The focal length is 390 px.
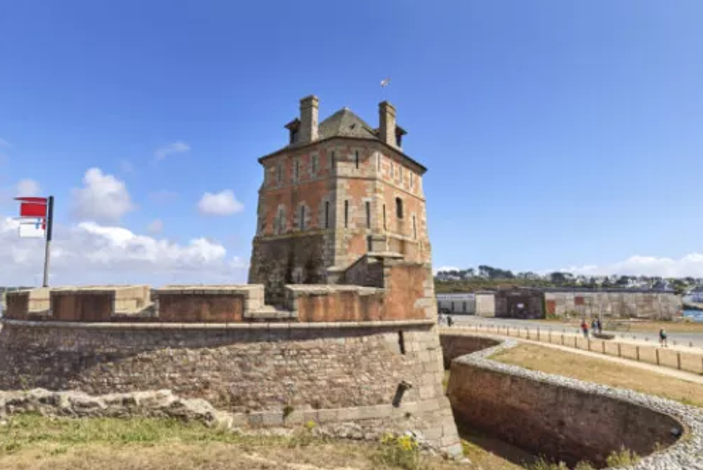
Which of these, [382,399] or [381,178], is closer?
[382,399]

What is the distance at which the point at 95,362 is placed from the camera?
10.4 metres

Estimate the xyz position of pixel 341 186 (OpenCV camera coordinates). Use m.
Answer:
(-0.43, -2.09, 17.51)

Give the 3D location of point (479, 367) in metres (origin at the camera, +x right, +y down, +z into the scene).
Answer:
(5.77, 5.97, 17.45)

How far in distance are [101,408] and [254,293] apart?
4.19m

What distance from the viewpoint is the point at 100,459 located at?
5.92 m

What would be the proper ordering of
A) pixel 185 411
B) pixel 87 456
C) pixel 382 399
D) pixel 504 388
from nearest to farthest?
pixel 87 456
pixel 185 411
pixel 382 399
pixel 504 388

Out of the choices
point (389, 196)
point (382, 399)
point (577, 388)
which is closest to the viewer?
point (382, 399)

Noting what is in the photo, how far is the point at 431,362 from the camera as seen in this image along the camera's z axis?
1209 centimetres

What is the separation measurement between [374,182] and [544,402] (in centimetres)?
1100

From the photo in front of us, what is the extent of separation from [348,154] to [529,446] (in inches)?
536

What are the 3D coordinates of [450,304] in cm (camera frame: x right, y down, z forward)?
(1461, 1027, 5737)

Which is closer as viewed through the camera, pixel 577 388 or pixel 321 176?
pixel 577 388

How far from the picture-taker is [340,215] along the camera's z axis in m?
17.2

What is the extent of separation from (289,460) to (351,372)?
4.42 m

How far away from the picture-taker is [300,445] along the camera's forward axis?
293 inches

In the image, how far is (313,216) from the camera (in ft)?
59.4

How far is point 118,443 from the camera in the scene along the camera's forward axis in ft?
22.0

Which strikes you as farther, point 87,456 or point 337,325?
point 337,325

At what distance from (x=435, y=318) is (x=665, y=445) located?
6607 mm

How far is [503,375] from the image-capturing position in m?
16.0

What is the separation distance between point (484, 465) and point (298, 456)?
750 cm

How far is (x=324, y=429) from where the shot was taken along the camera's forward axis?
32.2ft
